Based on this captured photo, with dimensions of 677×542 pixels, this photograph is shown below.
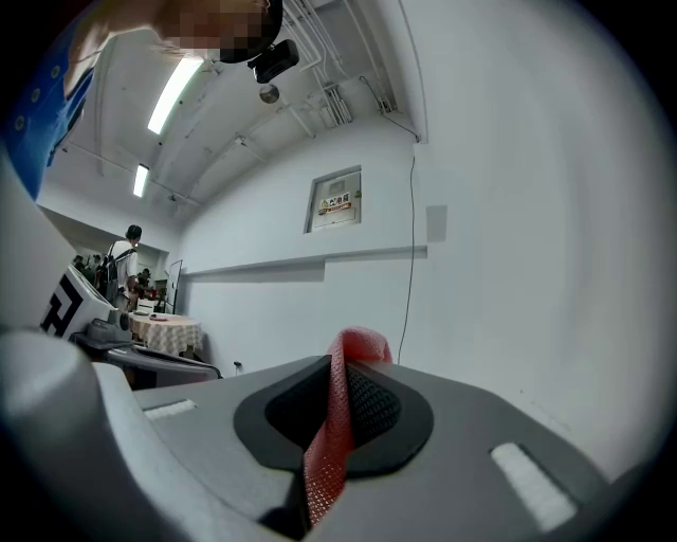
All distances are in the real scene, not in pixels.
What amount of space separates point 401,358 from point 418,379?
86.2cm

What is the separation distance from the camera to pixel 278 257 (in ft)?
4.106

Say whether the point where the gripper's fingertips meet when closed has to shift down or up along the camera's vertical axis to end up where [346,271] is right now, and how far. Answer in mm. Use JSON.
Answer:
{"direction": "up", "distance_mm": 78}

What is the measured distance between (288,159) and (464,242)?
194.0 centimetres

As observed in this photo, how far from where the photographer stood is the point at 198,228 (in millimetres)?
2484

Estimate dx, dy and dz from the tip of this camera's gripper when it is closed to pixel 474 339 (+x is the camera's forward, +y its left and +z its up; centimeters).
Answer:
(32.3, -47.3, -16.6)

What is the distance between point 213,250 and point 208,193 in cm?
158.4

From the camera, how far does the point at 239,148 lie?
5.328 ft

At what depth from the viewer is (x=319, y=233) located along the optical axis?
3.676 ft

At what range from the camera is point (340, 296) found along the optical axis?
3.301ft

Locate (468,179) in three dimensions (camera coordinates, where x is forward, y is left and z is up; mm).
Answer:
(393, -426, 316)

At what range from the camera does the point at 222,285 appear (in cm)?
182.6

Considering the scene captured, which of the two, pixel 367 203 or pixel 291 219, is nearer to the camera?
pixel 367 203

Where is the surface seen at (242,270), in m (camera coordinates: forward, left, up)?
(1.670, 1.099, 0.057)

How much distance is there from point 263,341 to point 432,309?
1380mm

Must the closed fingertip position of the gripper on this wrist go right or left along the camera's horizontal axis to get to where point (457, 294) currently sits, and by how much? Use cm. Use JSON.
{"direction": "right", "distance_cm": 55.5}

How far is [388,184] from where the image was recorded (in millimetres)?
962

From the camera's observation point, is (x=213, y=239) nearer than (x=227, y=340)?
No

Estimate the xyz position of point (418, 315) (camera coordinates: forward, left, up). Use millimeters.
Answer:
(782, -421, -215)

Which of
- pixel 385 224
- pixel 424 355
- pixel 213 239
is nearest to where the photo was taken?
pixel 424 355

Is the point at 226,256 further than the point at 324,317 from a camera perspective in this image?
Yes

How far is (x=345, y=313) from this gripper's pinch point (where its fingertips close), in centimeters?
88.4

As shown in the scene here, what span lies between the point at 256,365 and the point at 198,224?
3.047 meters

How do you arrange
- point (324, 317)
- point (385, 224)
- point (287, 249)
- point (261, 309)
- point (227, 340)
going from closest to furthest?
point (385, 224) → point (324, 317) → point (287, 249) → point (261, 309) → point (227, 340)

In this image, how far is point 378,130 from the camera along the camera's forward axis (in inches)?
43.81

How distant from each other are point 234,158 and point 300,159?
1248 mm

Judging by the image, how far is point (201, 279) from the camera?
220.1 centimetres
